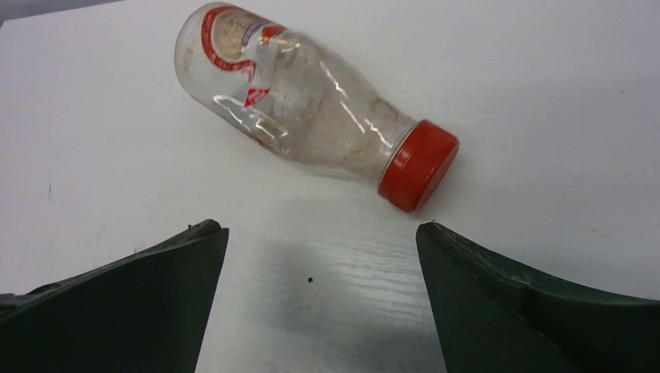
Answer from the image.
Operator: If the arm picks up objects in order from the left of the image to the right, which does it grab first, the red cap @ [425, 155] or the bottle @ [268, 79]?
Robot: the bottle
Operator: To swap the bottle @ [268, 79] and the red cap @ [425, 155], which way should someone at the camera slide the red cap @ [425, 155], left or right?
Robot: left
